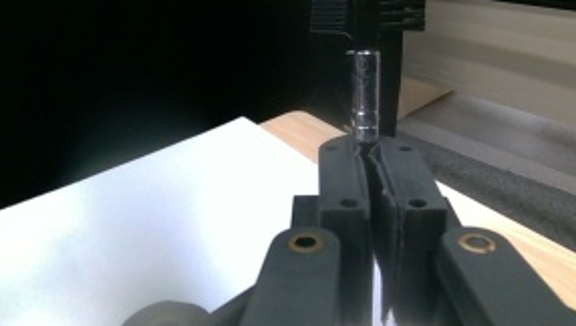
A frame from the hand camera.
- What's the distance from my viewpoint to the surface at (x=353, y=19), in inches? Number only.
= 3.7
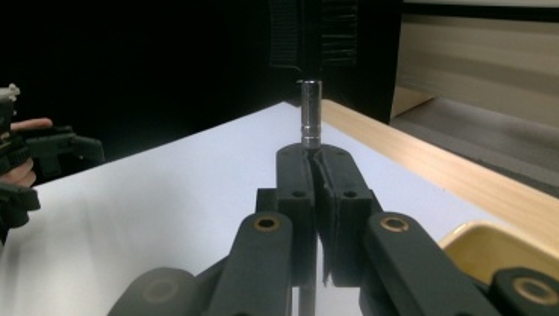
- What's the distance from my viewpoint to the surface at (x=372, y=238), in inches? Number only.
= 2.7
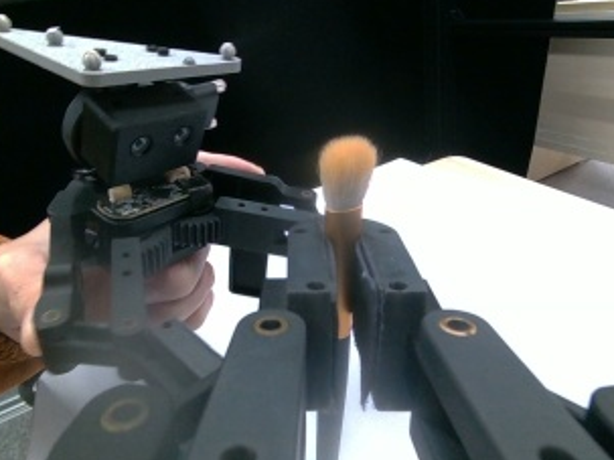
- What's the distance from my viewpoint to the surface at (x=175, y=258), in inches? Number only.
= 7.8
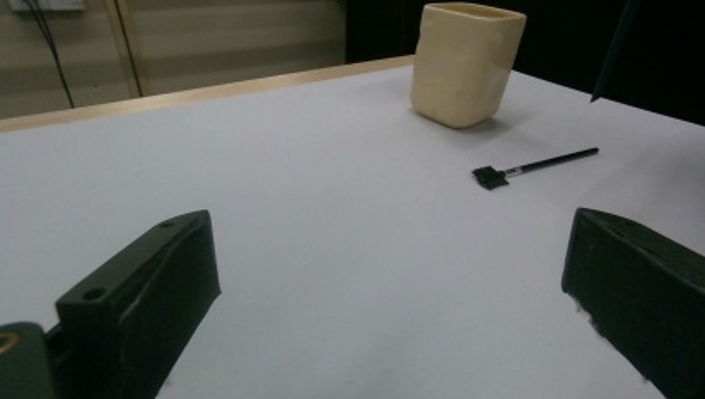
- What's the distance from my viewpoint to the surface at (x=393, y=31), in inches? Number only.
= 55.0
